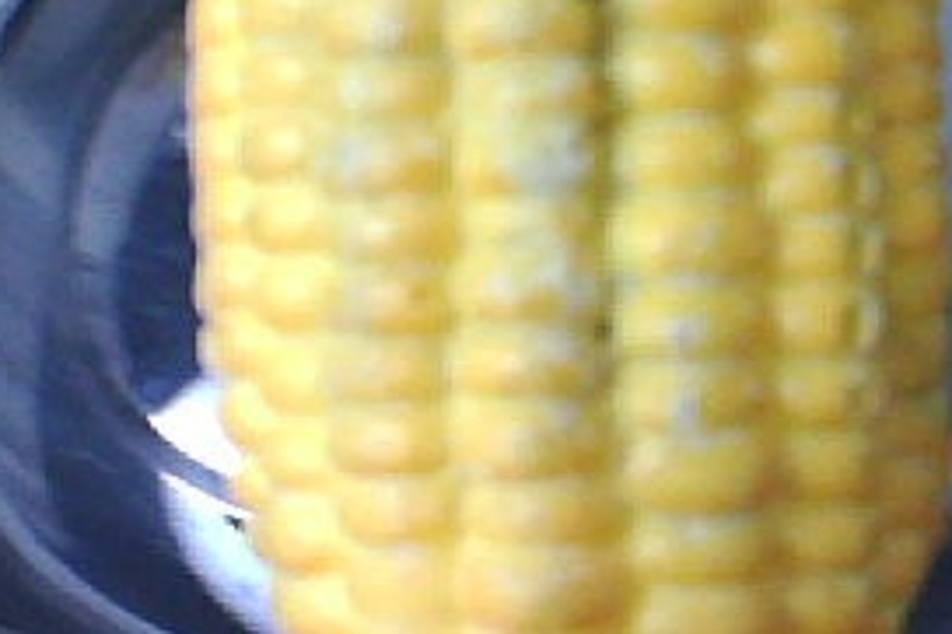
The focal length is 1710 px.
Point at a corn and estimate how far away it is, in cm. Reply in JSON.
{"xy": [575, 225], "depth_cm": 8.1}
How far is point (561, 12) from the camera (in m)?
0.081
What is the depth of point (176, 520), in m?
0.341
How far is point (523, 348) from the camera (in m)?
0.081
